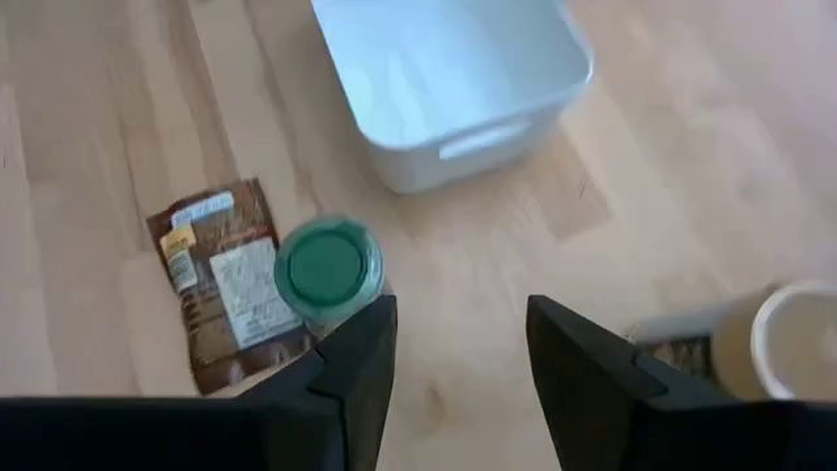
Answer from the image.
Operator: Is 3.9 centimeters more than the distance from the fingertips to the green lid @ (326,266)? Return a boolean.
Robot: false
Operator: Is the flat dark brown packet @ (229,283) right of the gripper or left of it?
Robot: Hmm, left.
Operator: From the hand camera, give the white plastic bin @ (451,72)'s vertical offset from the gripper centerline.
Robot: 6.0 centimeters up in the wrist view.
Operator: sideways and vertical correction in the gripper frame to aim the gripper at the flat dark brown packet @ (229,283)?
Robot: It's 13.0 centimeters left and 6.4 centimeters down in the gripper's frame.
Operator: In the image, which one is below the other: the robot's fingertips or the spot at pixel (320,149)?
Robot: In the image, the robot's fingertips are below the spot at pixel (320,149).
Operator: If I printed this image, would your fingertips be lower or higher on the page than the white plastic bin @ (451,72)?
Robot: The fingertips are lower in the image.
